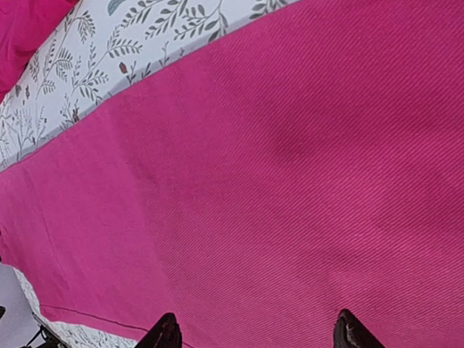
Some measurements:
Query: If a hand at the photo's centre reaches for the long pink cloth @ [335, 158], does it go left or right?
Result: Right.
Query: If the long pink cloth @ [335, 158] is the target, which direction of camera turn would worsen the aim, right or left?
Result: Left.
